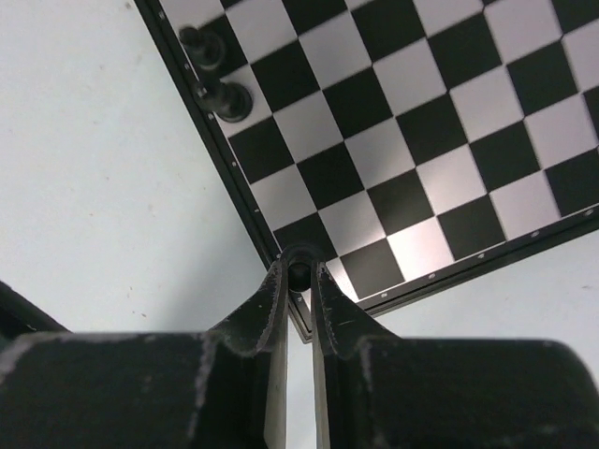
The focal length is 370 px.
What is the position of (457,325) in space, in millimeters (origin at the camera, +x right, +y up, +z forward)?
(117, -76, 278)

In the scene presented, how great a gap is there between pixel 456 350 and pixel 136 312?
1.038 feet

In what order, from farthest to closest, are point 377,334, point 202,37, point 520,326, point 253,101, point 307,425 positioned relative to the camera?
point 307,425
point 520,326
point 253,101
point 202,37
point 377,334

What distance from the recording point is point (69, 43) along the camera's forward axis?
0.265m

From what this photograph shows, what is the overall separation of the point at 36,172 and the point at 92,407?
0.328m

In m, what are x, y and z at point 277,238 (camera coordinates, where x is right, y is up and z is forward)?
(-0.018, -0.008, 0.257)

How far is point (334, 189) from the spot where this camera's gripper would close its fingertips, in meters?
0.108

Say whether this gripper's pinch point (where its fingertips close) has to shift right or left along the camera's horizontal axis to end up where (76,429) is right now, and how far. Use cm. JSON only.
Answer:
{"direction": "left", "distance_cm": 1.7}

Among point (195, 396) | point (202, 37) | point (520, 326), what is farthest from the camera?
point (520, 326)

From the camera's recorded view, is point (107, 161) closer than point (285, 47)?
No

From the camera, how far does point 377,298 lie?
0.849 ft

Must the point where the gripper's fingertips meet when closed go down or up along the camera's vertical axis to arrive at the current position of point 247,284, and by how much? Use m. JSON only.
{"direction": "down", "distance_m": 0.029}

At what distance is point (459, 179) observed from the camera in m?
0.238

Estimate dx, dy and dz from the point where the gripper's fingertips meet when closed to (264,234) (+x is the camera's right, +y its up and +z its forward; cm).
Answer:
(-2.6, 1.1, 10.8)

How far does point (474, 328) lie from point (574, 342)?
7.4 centimetres

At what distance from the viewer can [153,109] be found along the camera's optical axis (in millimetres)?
268

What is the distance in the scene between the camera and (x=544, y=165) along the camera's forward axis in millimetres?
232

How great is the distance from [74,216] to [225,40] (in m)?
0.183

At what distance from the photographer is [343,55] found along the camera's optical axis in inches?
9.05

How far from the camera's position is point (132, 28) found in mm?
259

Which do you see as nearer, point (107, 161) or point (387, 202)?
point (387, 202)

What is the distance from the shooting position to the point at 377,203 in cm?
24.6

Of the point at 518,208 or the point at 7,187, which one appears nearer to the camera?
the point at 518,208

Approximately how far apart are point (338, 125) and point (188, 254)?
0.497 ft

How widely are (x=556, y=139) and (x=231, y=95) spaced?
203mm

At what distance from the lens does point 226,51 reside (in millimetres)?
235

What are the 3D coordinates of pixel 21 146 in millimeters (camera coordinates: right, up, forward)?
(-222, 63, 284)
